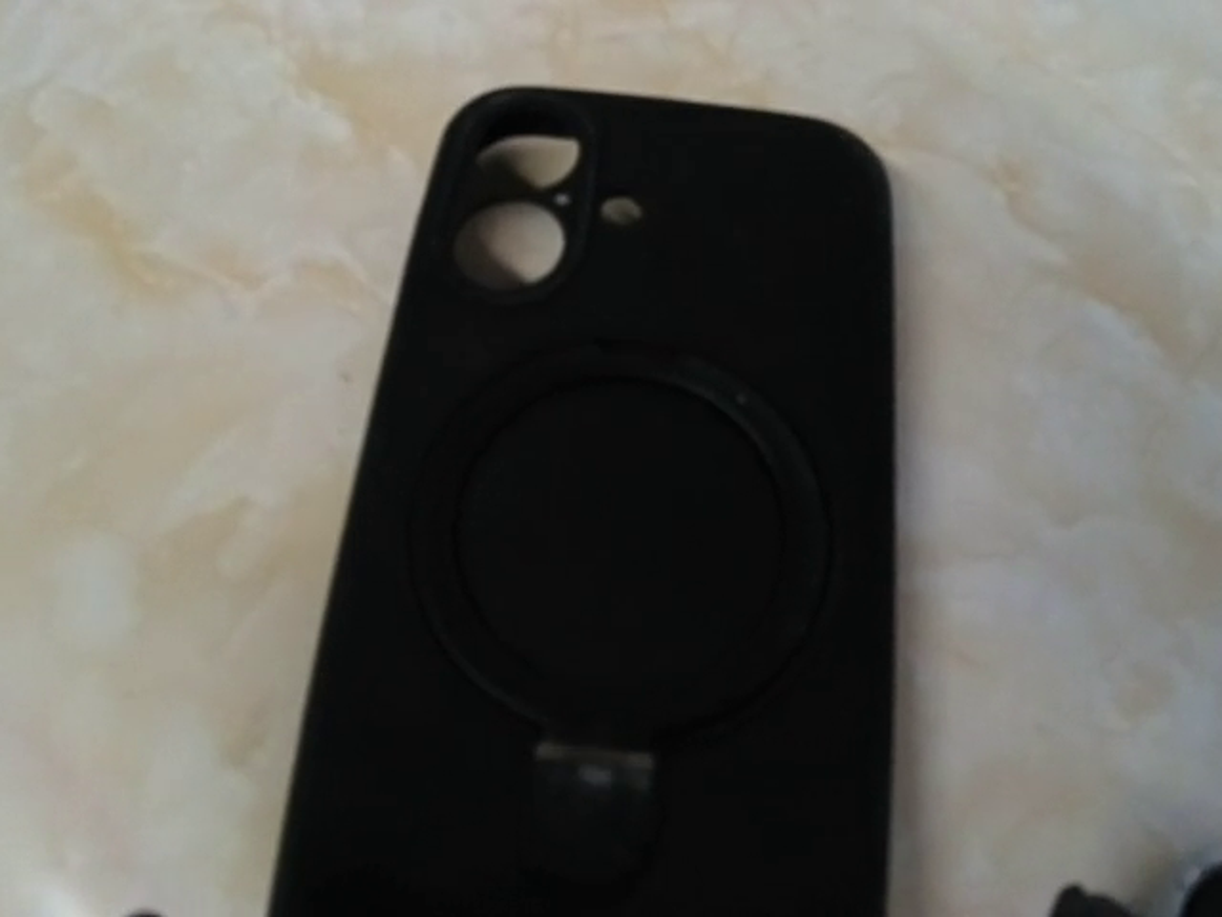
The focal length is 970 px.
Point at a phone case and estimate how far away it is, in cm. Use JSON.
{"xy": [600, 696], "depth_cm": 12.0}
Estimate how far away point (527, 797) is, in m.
0.115
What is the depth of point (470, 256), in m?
0.149
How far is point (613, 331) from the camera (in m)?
0.143
